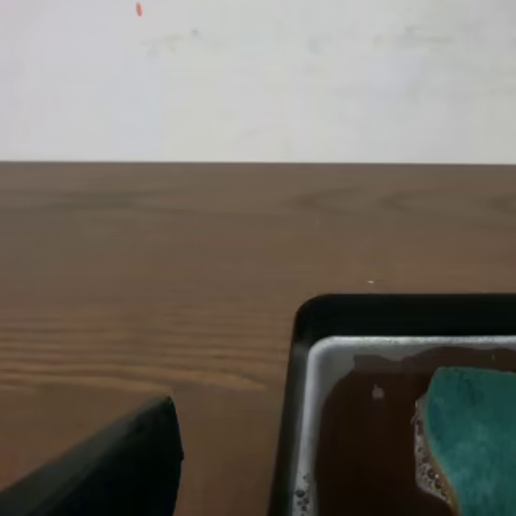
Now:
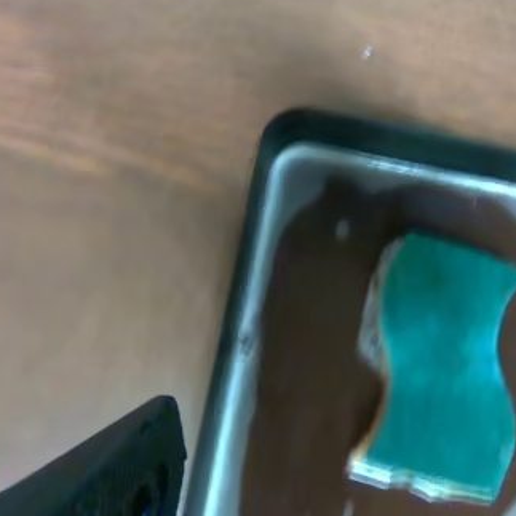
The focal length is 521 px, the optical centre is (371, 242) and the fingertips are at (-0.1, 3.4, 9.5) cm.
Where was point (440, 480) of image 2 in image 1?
out of view
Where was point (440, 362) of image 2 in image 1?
[501, 466]
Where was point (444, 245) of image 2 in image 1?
[471, 368]
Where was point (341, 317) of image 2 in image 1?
[394, 462]
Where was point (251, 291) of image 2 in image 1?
[301, 454]
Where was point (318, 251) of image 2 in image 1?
[359, 412]
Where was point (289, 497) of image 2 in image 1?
out of view
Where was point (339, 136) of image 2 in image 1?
[361, 323]
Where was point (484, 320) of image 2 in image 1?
out of view
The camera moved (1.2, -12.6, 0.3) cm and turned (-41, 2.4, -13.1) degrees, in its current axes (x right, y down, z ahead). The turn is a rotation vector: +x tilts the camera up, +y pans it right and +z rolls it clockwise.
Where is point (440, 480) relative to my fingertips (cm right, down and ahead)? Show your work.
Match in image 1: out of view, so can't triangulate
Depth by eye ≈ 23.9 cm
Right of the camera = (x − centre x) × depth / focal length = (440 − 371) × 23.9 / 521 = 3.2 cm
Down from the camera = (y − centre y) × depth / focal length = (480 − 242) × 23.9 / 521 = 10.9 cm
From the fingertips = (right, down, depth) − fingertips = (3.2, 10.9, 23.9) − (-0.1, 3.4, 9.5) = (3.3, 7.5, 14.4) cm
If I closed now, would that point be between the fingertips? no
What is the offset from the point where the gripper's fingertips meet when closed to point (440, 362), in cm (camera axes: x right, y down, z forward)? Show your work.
Match in image 1: (501, 466)
Lens distortion: small
Corrected for the turn = (501, 466) rotated by (41, -2.4, 13.1) degrees = (463, 99)
Shift in y = 99 − 362 = -263 px
Pixels from centre = 99 − 242 = -143 px
Depth = (focal length × move down − pixels from centre × move ahead) / shift = (521 × (-12.6) − (-143) × 0.3) / (-263) = (-6564.6 − (-42.9)) / (-263) = -6521.7 / (-263) = 24.8 cm
Right of the camera = (x − centre x) × depth / focal length = (440 − 371) × 24.8 / 521 = 3.3 cm
Down from the camera = (y − centre y) × depth / focal length = (362 − 242) × 24.8 / 521 = 5.7 cm
From the fingertips = (right, down, depth) − fingertips = (3.3, 5.7, 24.8) − (-0.1, 3.4, 9.5) = (3.4, 2.3, 15.3) cm
If I closed now, would that point be between the fingertips? no
